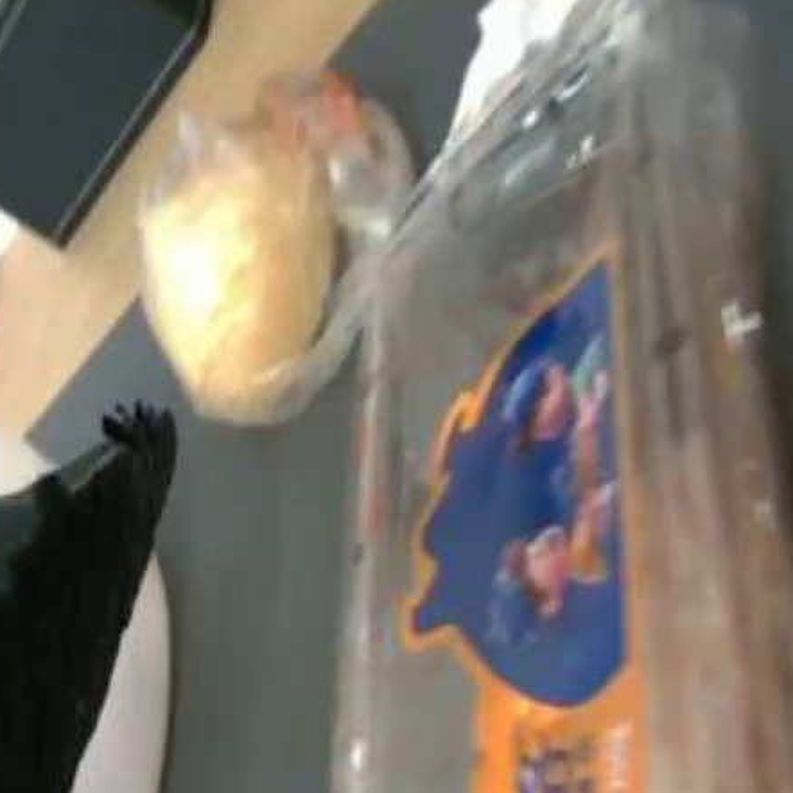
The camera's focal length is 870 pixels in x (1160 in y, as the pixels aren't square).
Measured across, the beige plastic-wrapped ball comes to 65 mm.
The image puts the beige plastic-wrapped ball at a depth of 273 mm.
